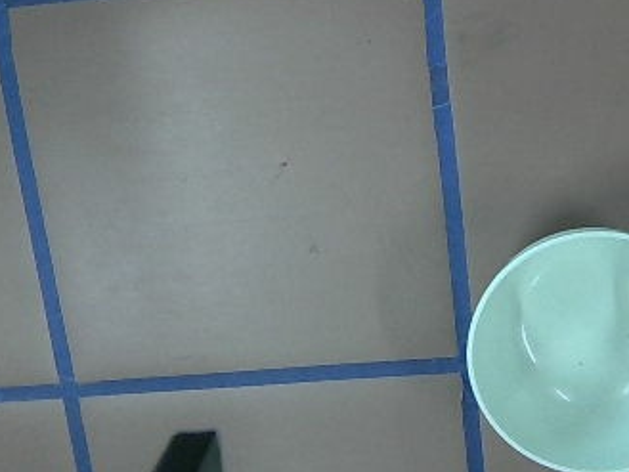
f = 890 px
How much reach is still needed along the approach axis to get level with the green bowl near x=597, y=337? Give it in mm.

~341 mm

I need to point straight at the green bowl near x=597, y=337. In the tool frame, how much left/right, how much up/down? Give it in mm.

right by 88 mm and down by 102 mm

